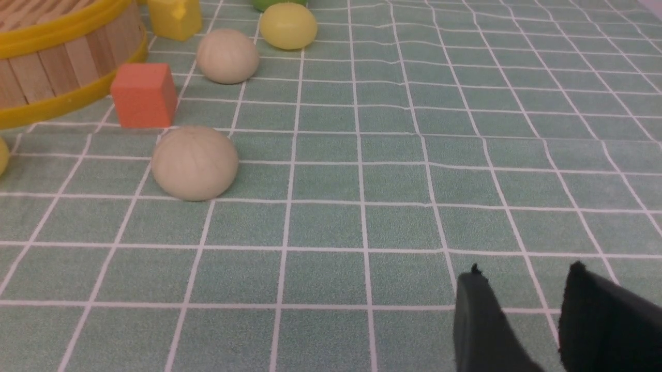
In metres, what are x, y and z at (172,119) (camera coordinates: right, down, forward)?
(-0.128, -0.058, 0.360)

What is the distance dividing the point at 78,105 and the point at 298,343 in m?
0.265

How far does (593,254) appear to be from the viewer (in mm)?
280

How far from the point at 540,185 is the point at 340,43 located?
0.247m

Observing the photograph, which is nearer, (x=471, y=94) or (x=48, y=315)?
(x=48, y=315)

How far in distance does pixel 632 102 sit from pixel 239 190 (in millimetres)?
348

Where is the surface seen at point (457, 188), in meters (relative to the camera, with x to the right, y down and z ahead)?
(0.079, -0.004, 0.318)

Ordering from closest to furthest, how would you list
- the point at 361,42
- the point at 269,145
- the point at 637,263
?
1. the point at 637,263
2. the point at 269,145
3. the point at 361,42

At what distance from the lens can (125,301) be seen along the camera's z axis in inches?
9.45

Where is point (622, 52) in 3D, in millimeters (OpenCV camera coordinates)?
(291, -147, 486)

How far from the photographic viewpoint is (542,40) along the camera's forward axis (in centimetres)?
49.8

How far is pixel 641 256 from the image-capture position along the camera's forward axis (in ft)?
0.923

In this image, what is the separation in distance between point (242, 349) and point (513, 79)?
34.4 centimetres

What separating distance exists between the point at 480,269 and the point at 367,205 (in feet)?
0.258

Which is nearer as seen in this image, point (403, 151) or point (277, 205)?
point (277, 205)

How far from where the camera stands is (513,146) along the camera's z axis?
0.356m

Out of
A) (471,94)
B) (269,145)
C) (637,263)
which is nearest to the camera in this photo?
(637,263)

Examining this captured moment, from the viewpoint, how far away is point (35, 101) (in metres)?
0.339

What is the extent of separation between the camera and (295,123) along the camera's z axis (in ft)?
1.193

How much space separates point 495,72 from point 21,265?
399mm

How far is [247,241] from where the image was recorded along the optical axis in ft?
0.899

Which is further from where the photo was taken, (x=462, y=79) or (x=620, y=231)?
(x=462, y=79)

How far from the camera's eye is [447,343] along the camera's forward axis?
0.231 metres
